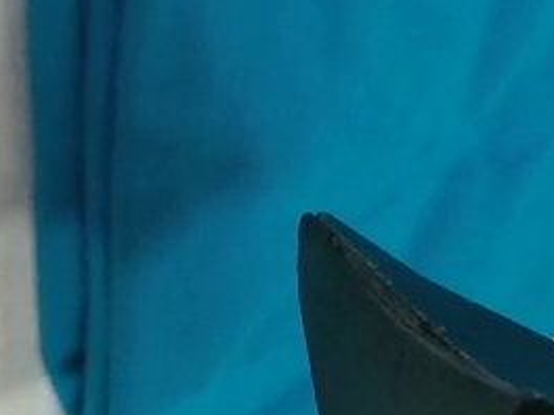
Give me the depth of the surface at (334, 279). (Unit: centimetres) 12.4 cm.
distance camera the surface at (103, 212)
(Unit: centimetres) 15.4 cm.
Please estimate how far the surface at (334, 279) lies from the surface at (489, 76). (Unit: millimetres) 100 mm.
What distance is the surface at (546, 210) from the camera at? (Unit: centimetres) 25.1 cm.
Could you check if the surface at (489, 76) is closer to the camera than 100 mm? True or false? False.
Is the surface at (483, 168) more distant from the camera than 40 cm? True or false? False.
